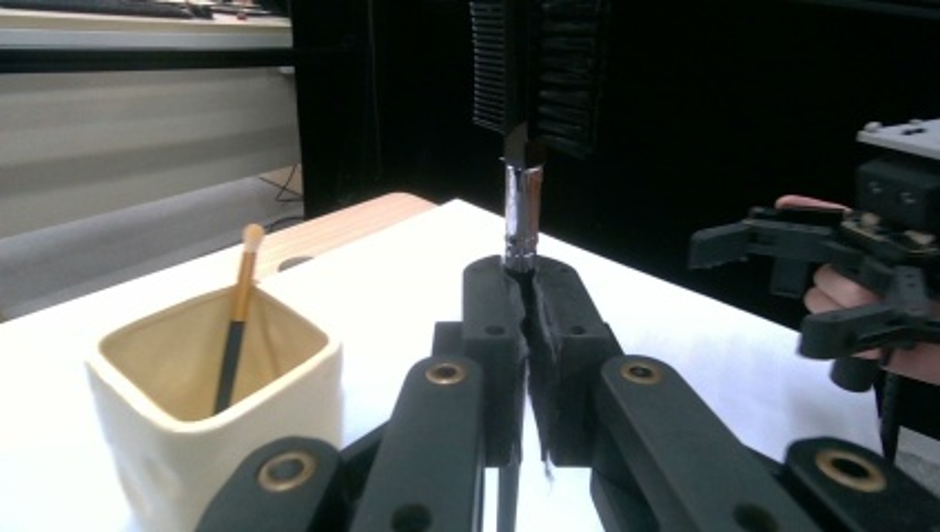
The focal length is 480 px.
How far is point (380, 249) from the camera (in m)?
0.511
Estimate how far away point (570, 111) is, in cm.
8.4
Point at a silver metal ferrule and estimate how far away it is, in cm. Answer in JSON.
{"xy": [524, 178], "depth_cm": 9.2}
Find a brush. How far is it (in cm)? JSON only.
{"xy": [253, 236], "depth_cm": 23.7}
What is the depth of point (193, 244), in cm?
167.1
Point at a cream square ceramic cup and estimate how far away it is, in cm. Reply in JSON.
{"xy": [180, 446], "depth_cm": 16.6}
